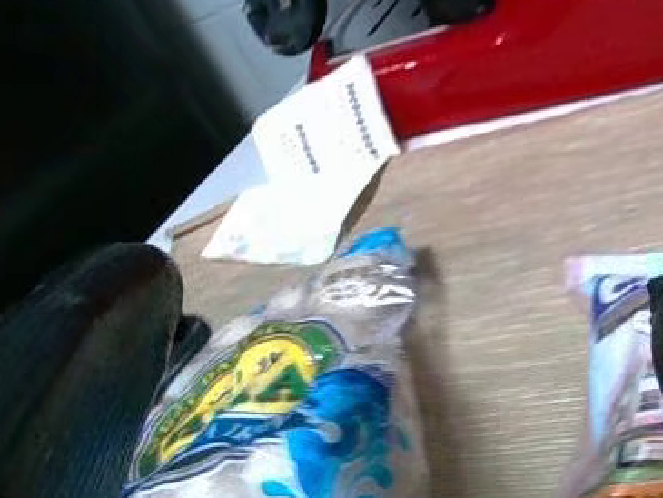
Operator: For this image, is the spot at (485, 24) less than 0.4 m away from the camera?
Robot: yes
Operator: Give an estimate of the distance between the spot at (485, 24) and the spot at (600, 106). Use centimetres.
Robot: Best guess: 5.9 cm.
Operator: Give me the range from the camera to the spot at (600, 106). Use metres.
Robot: The camera is 0.282 m from the spot at (600, 106).
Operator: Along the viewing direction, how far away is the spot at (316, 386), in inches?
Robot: Somewhere near 7.1 in.
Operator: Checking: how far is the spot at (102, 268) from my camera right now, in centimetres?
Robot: It's 8.7 cm away.
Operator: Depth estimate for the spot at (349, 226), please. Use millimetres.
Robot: 305 mm.
